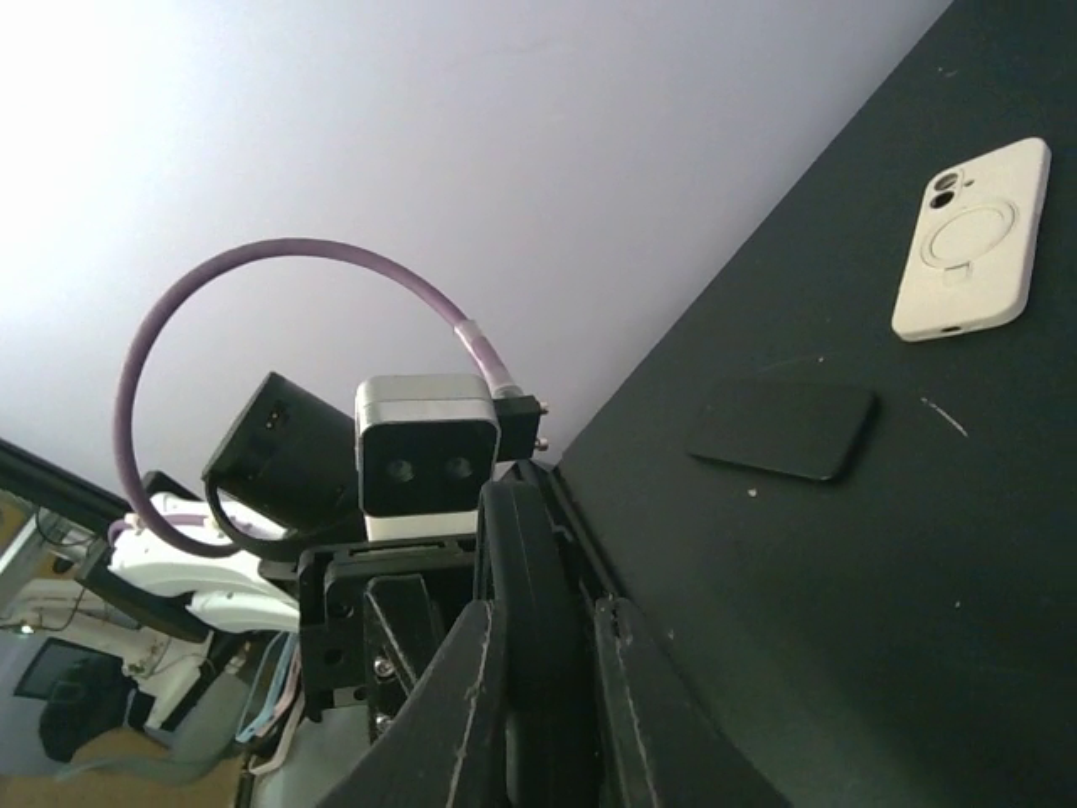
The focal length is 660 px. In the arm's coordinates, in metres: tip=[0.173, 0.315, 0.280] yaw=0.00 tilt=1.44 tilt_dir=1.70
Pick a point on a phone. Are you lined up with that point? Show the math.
Phone: pixel (966, 278)
Where the gripper would land if it went straight down: (550, 635)
Offset right in the picture ~ 0.115 m
Offset up in the picture ~ 0.324 m
Picture right, in the arm's axes = (cos(yaw), sin(yaw)) = (cos(0.00), sin(0.00)) = (1.000, 0.000)
Picture up, in the arm's axes = (-sin(yaw), cos(yaw)) = (0.000, 1.000)
Move = offset right * picture right + offset up * picture up = 0.115 * (1.000, 0.000) + 0.324 * (0.000, 1.000) = (0.115, 0.324) m
Goal = tip + move = (0.173, 0.315) + (0.115, 0.324) = (0.288, 0.639) m
Length of the move = sqrt(0.115**2 + 0.324**2) = 0.344 m
Lined up (within 0.02 m)? 0.344 >= 0.02, so no
